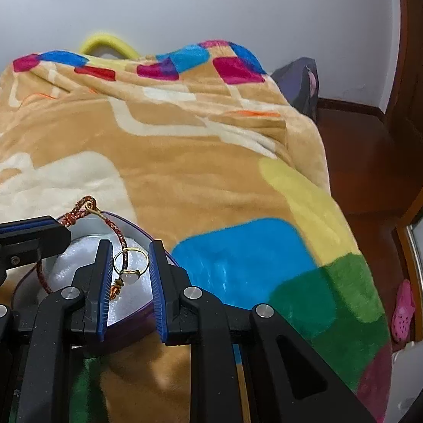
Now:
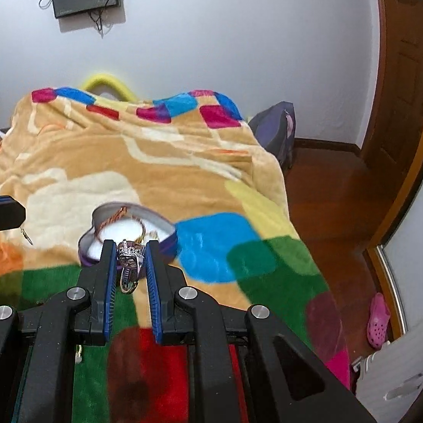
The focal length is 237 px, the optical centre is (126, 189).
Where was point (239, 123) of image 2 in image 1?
[263, 78]
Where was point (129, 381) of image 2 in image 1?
moved
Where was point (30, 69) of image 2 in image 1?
[22, 39]
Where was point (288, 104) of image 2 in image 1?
[310, 60]
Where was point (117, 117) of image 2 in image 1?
[113, 78]
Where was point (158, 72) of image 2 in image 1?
[162, 27]
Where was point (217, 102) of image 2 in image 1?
[233, 53]
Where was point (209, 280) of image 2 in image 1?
hidden
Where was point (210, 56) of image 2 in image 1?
[219, 8]
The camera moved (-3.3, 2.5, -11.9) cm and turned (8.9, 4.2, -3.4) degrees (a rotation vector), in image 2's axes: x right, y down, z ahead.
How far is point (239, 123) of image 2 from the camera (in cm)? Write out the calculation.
Same point in image 1: (263, 78)
Lens distortion: too large to triangulate
Depth by eye ≈ 60.9 cm
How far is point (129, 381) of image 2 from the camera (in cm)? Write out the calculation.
Same point in image 1: it moved, so can't triangulate
Depth by eye ≈ 13.7 cm
